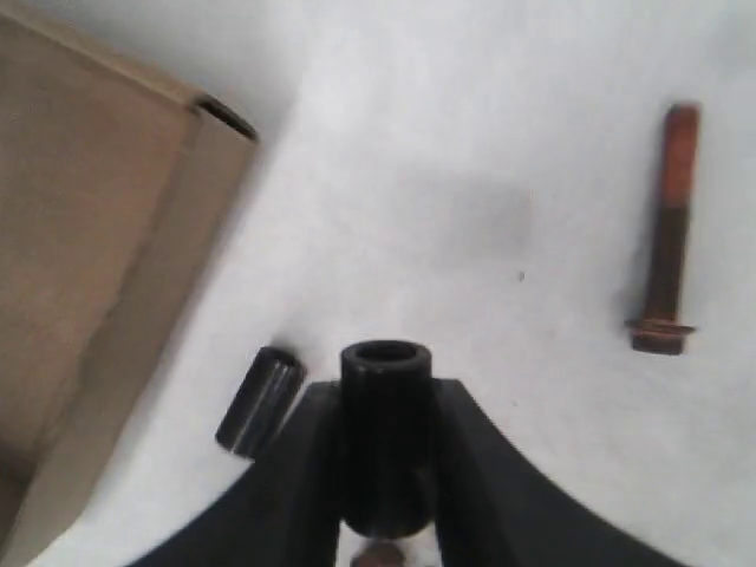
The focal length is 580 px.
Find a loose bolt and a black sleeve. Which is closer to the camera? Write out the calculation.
Loose bolt: pixel (669, 230), depth ≈ 21.1 cm
Black sleeve: pixel (386, 455), depth ≈ 10.1 cm
Depths: 10.1 < 21.1
Answer: black sleeve
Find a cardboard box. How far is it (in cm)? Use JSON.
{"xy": [106, 226], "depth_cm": 22.6}
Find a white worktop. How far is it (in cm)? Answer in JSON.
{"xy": [496, 142], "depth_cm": 21.4}
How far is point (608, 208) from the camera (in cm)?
21.4
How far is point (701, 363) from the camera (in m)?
0.218
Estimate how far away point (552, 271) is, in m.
0.218
